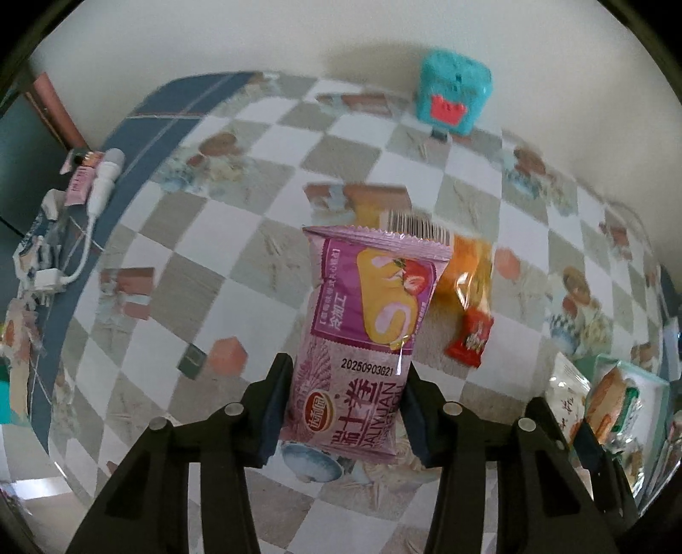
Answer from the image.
What's the spatial distance between the point at [520, 416] and the point at [541, 401]? [cm] Answer in JSON. -> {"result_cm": 5.0}
Tell me the depth offset from the point at [520, 416] to the point at [330, 145]. [cm] Answer in JSON. -> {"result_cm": 8.1}
What depth does the camera see the point at [334, 324] at? [cm] Answer in JSON. -> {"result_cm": 9.0}
The point at [541, 401] and the point at [510, 113]: which one is nearer to the camera? Answer in JSON. -> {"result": "point at [541, 401]"}
What is the depth value of the point at [504, 262]? [cm] Answer in JSON. -> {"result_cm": 19.8}
How far off is the point at [272, 207] from whoever took this picture? [cm] Answer in JSON. -> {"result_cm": 21.4}
